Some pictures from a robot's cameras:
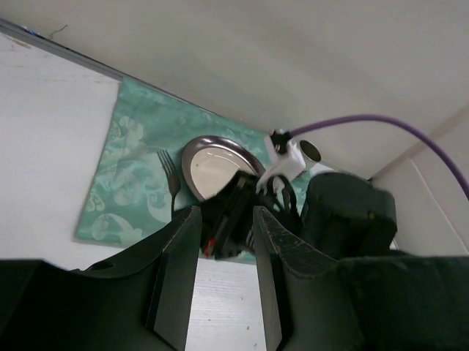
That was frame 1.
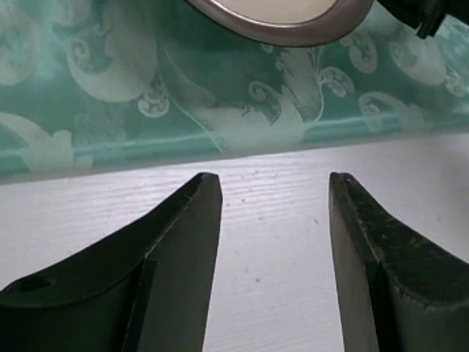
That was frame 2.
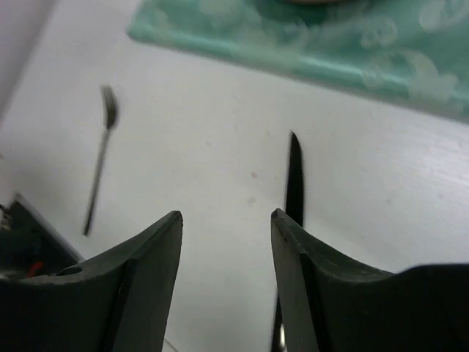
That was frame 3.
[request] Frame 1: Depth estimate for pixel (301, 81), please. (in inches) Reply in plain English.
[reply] Pixel (301, 81) sits about 28.4 inches away.
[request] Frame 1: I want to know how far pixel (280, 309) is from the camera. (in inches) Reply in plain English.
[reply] About 2.6 inches.
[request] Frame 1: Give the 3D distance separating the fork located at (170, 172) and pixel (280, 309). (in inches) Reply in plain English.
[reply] ~20.0 inches
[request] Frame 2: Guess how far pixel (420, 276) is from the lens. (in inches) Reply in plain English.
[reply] Maybe 2.9 inches.
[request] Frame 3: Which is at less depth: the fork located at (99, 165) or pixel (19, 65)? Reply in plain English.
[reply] the fork located at (99, 165)
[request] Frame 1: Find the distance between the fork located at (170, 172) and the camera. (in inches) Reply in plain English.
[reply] I'd estimate 21.8 inches.
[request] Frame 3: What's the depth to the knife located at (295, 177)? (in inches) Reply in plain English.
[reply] Close to 11.0 inches.
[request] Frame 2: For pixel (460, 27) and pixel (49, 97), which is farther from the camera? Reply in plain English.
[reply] That would be pixel (460, 27).
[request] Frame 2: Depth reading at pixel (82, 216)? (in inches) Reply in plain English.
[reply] Pixel (82, 216) sits about 15.1 inches away.
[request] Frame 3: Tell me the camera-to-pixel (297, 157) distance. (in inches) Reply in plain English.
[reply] The depth is 11.1 inches.
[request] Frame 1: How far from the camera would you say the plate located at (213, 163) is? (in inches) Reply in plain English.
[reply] 24.7 inches from the camera.
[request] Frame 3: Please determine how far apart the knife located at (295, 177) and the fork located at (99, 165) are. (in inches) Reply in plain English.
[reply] Approximately 10.7 inches.
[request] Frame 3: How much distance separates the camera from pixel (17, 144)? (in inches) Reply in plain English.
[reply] It's roughly 19.1 inches from the lens.
